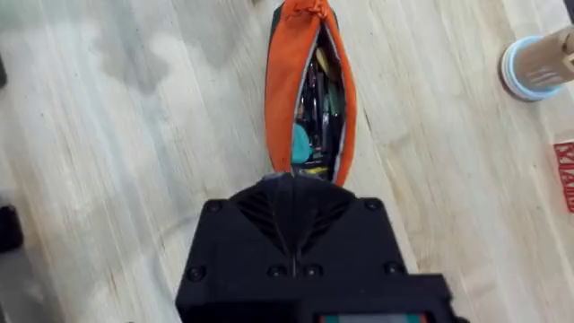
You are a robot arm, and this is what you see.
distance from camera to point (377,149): 0.402 metres
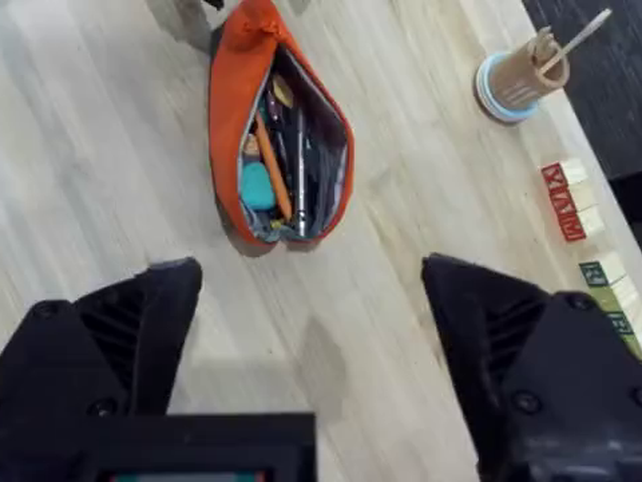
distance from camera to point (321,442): 0.452 metres
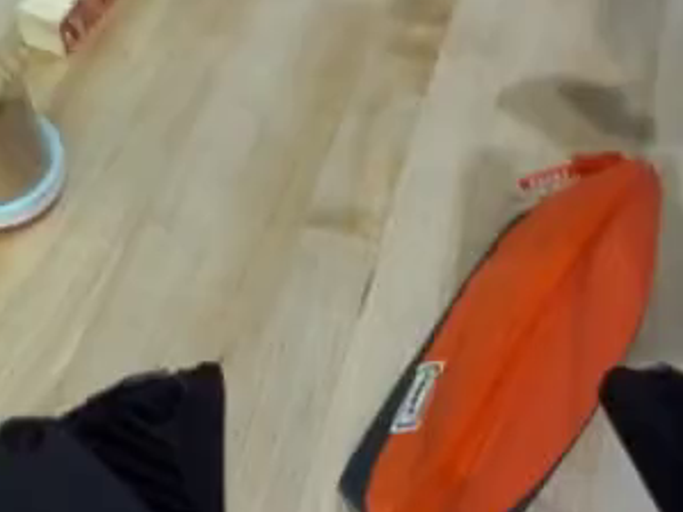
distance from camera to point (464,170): 0.523 metres
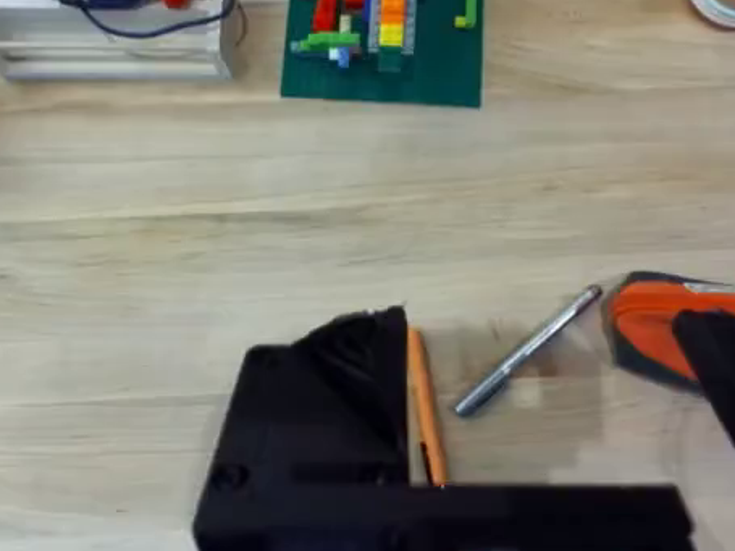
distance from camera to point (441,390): 0.429 metres
